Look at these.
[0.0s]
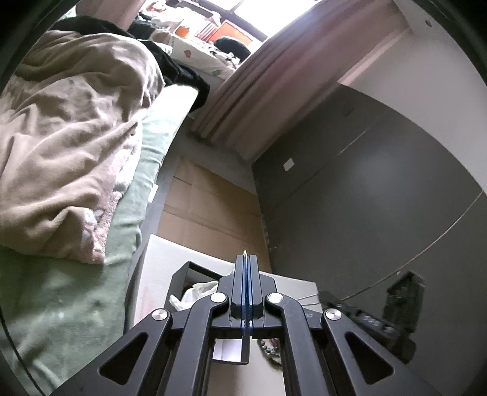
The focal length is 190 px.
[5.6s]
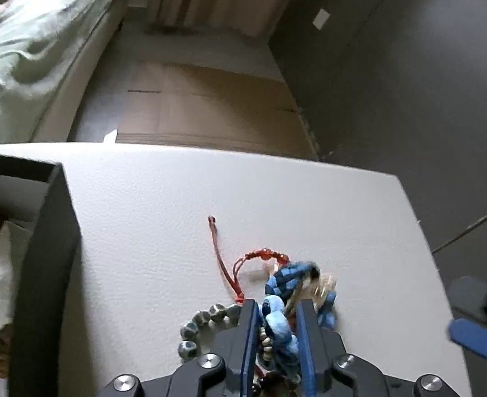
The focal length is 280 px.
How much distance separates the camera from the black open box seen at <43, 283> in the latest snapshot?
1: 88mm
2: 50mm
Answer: 1: 88mm
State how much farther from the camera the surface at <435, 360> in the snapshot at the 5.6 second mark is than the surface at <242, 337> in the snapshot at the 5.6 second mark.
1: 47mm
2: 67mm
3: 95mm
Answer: 2: 67mm
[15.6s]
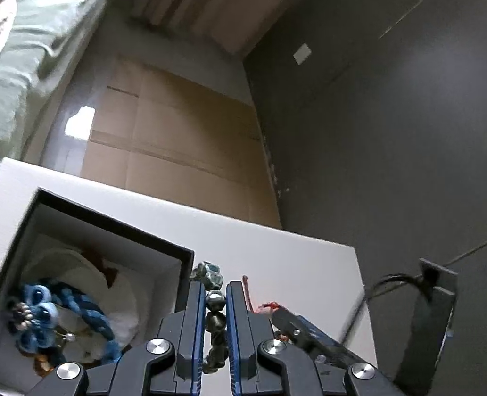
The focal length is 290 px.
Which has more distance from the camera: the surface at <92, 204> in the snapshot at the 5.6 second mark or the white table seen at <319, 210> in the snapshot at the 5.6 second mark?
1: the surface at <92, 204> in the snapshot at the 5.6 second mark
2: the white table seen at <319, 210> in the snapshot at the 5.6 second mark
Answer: 2: the white table seen at <319, 210> in the snapshot at the 5.6 second mark
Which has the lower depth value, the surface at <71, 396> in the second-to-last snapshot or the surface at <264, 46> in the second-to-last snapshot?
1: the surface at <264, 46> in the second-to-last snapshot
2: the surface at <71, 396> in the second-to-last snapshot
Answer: 2: the surface at <71, 396> in the second-to-last snapshot
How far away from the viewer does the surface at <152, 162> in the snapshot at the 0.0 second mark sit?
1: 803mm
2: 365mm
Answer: 2: 365mm
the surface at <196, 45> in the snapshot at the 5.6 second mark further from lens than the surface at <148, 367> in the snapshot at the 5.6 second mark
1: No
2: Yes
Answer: 2: Yes
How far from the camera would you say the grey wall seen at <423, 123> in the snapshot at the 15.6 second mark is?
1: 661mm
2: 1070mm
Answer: 1: 661mm
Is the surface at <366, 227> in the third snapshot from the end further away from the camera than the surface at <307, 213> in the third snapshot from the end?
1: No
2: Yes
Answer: 1: No
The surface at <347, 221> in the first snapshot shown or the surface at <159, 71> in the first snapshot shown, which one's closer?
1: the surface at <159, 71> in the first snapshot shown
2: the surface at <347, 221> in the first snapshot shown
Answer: 1: the surface at <159, 71> in the first snapshot shown
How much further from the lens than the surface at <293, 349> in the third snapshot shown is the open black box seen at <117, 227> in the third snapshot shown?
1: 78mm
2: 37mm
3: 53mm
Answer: 1: 78mm
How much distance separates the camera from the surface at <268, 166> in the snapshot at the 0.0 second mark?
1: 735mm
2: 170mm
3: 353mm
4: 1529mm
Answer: 4: 1529mm
